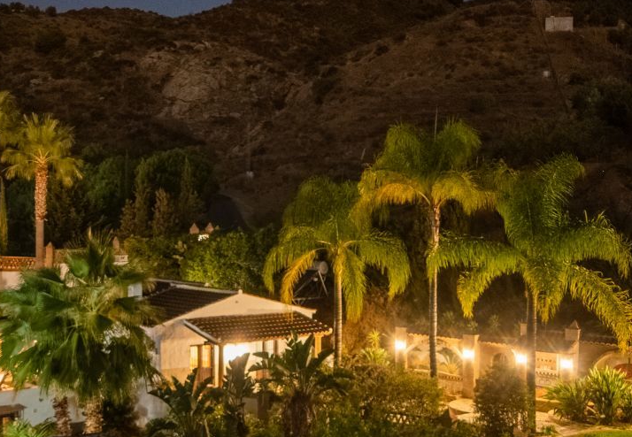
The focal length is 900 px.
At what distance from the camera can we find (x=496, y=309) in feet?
111

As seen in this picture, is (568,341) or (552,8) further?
(552,8)

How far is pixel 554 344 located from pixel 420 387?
793 cm

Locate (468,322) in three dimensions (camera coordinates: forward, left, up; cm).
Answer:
(3200, -533, -365)

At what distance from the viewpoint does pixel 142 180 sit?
50549 mm

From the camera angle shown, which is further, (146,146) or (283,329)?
(146,146)

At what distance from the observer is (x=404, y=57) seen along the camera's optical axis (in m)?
73.4

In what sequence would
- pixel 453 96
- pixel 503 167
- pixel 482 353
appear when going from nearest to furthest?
pixel 503 167
pixel 482 353
pixel 453 96

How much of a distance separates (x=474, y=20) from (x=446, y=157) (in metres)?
56.0

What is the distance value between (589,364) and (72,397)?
639 inches

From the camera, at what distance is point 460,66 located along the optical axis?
69.7 meters

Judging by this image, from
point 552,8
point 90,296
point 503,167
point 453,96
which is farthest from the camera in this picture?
point 552,8

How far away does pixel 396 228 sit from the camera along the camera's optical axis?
38.2 m

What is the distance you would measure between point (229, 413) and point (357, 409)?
346cm

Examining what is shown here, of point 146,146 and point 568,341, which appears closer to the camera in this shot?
point 568,341

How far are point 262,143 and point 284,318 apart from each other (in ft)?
135

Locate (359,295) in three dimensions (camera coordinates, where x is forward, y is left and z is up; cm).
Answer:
(2659, -127, -225)

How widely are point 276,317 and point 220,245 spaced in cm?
793

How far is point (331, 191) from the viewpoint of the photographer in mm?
26860

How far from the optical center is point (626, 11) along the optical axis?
7672cm

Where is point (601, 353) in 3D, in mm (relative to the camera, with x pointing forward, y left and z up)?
(29194, -9003, -4271)

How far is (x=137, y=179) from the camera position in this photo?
4991 cm

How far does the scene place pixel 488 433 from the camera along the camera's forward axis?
817 inches
